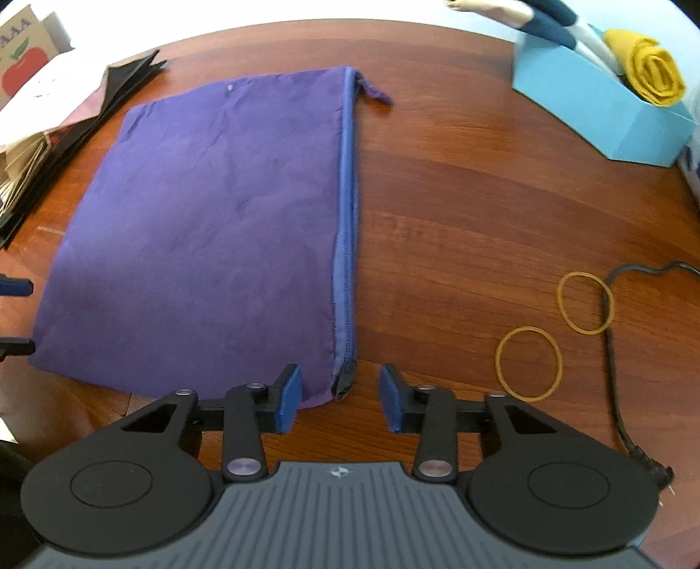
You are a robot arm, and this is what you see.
estimated 3D distance, the point at (537, 128) to the point at (441, 221) - 17 centimetres
range to the point at (537, 128) - 24 centimetres
the point at (335, 258) z distance from camera - 20 centimetres
the point at (102, 231) distance from viewpoint - 25 centimetres
farther of the point at (438, 440) and the point at (265, 352) - The point at (265, 352)
line length the point at (438, 440) to the point at (102, 231) - 32 centimetres
the point at (540, 215) camera depth - 20 centimetres
